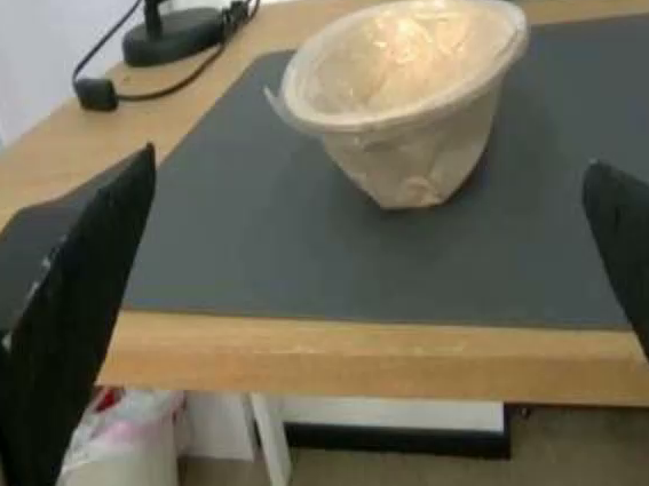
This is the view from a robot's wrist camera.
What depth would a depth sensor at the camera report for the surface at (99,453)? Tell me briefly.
The surface at (99,453) sits about 101.4 centimetres away.
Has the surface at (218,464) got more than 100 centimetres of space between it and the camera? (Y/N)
Y
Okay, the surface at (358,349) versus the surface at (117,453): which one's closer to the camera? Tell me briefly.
The surface at (358,349) is the nearer one.
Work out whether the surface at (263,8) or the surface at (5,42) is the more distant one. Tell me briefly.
The surface at (5,42) sits farther back.
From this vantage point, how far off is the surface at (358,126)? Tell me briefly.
Roughly 27.7 centimetres.
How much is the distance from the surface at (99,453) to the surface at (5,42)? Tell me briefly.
Looks like 59.9 centimetres.
